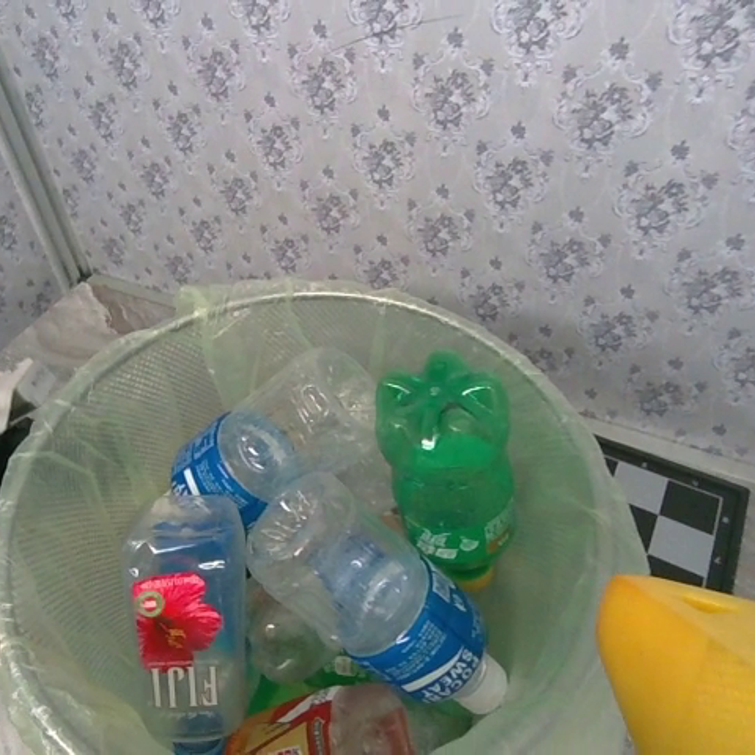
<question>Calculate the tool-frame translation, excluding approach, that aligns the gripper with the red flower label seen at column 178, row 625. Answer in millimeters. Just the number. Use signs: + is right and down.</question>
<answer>[-53, 156]</answer>
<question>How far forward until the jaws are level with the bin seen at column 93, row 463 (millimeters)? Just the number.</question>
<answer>210</answer>
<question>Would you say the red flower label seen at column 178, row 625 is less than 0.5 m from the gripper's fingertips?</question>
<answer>yep</answer>
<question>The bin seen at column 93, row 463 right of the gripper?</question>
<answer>nope</answer>
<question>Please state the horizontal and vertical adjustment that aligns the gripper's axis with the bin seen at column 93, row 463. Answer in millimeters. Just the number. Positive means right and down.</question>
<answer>[-106, 110]</answer>
